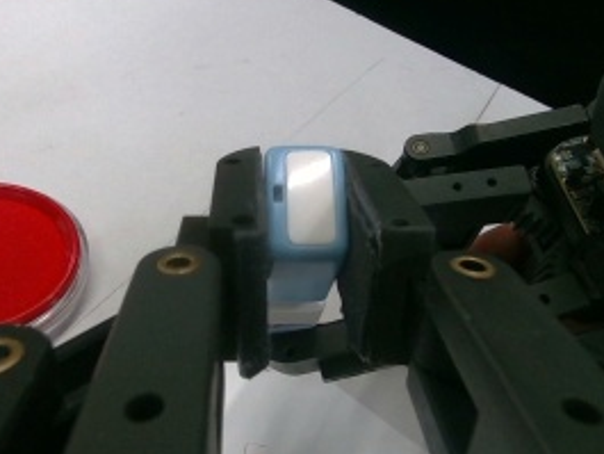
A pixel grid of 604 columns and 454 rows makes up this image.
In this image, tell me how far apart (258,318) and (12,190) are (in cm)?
16.9

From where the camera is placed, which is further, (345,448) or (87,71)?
(87,71)

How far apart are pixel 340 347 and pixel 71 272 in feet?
0.386

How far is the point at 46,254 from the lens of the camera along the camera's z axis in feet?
0.629

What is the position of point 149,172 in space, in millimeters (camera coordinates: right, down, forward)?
(-83, -30, 262)

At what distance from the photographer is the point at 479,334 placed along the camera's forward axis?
0.214 feet

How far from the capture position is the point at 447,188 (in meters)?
0.149

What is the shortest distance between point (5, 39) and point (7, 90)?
5.7 cm

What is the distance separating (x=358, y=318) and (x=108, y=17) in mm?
354

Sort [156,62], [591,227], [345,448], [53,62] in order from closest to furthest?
[591,227], [345,448], [53,62], [156,62]

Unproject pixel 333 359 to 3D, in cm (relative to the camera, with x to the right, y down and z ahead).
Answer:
(0.8, 3.5, 13.2)

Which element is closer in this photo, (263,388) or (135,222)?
(263,388)

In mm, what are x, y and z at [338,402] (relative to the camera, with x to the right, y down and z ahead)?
(15, 72, 202)

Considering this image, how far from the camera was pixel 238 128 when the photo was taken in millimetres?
309

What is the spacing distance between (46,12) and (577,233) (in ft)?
1.191

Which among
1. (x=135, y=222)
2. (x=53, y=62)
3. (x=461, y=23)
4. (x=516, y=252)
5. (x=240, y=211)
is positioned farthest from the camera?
(x=461, y=23)

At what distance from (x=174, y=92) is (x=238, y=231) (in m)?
0.261

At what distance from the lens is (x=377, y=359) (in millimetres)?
95

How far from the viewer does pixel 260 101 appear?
0.337m

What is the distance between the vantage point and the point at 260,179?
104mm

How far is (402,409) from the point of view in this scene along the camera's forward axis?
8.22 inches

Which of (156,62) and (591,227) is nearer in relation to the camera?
(591,227)

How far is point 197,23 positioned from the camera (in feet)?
1.271
